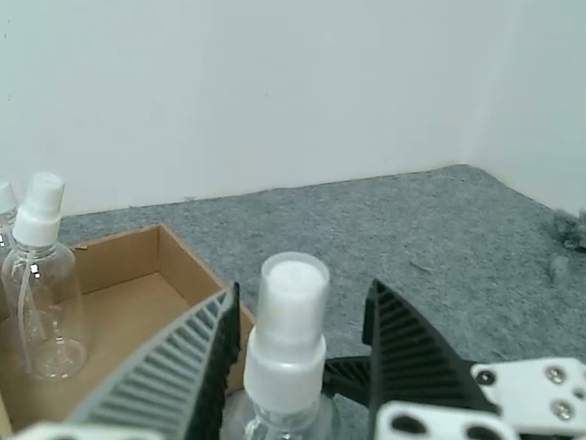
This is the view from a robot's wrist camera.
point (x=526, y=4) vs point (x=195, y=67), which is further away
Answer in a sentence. Of point (x=526, y=4) and point (x=195, y=67), the camera is farther from point (x=526, y=4).
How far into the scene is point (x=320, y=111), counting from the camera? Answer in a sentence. In camera coordinates, point (x=320, y=111) has a depth of 61.3 cm.
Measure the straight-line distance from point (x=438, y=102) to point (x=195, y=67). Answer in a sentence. Between point (x=438, y=102) and point (x=195, y=67), the distance is 39.3 cm.
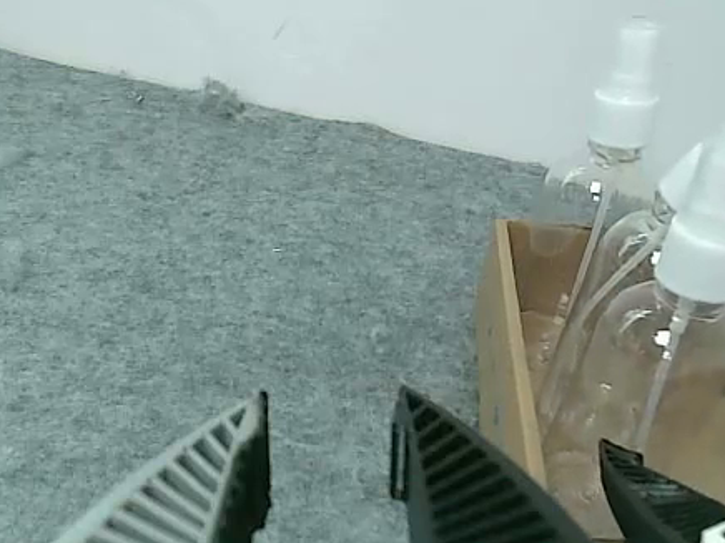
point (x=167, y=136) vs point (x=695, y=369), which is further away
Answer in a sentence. Of point (x=167, y=136) and point (x=695, y=369), the camera is farther from point (x=167, y=136).
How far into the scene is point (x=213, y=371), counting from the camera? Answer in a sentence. In camera coordinates, point (x=213, y=371) has a depth of 27.4 cm.
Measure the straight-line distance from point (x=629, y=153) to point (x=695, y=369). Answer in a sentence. Between point (x=629, y=153) and point (x=695, y=369), the distance is 7.7 cm.
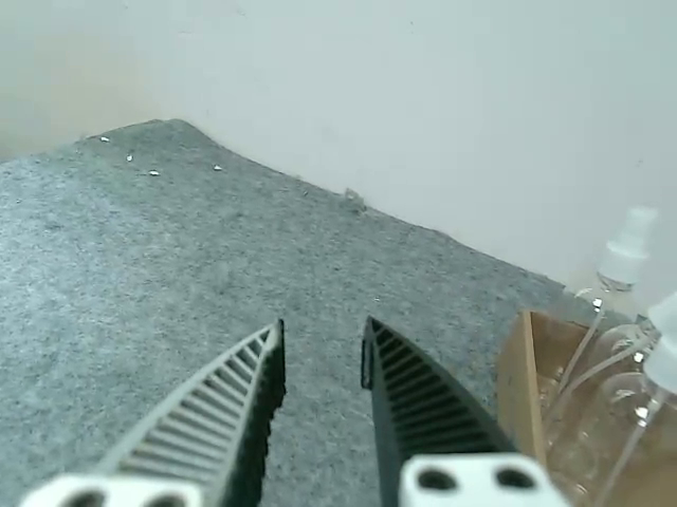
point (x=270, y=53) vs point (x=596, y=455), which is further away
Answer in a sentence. Of point (x=270, y=53) and point (x=596, y=455), the camera is farther from point (x=270, y=53).
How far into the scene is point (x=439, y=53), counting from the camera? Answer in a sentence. In camera coordinates, point (x=439, y=53) has a depth of 41.0 cm.
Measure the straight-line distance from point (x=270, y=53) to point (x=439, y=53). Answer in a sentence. Between point (x=270, y=53) and point (x=439, y=53), the distance is 17.3 cm.
